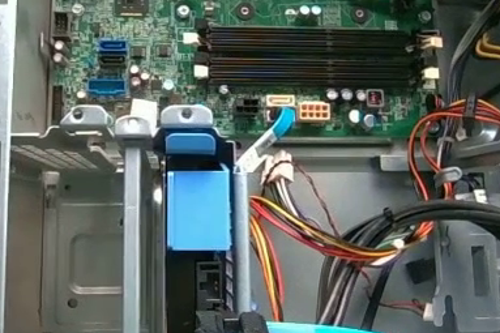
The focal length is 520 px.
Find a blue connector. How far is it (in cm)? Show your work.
Pixel: (101, 88)
Edges: (86, 87), (125, 87)
Size in pixels = 125 − 86 = 39 px
Real size ≈ 2.4 cm
Depth = focal length × real size ÷ size in pixels = 520 × 2.4 ÷ 39 = 32.0 cm
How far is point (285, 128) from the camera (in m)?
0.278
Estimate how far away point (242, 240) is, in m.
0.179
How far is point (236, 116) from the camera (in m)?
0.320
